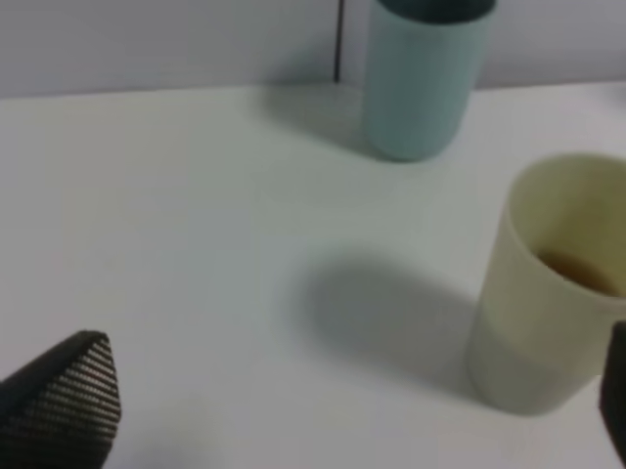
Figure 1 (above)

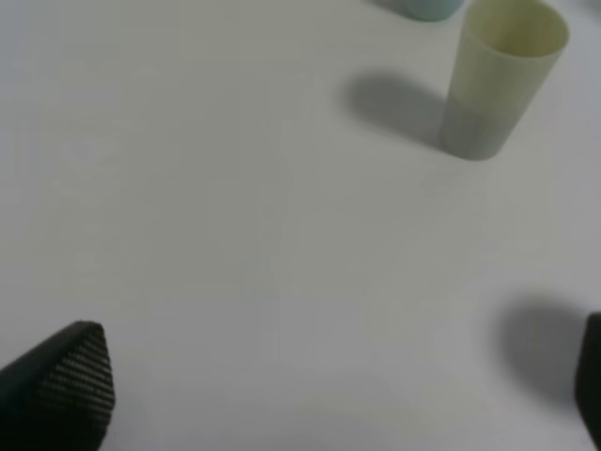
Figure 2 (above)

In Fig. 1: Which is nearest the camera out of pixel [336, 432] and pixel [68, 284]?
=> pixel [336, 432]
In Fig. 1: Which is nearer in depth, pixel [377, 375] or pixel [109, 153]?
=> pixel [377, 375]
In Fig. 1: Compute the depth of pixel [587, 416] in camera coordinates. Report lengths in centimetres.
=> 24.0 cm
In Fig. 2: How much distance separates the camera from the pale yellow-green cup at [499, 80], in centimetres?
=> 33.5 cm
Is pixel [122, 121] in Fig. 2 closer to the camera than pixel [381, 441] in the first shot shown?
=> no
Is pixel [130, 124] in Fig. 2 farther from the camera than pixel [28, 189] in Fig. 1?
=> yes
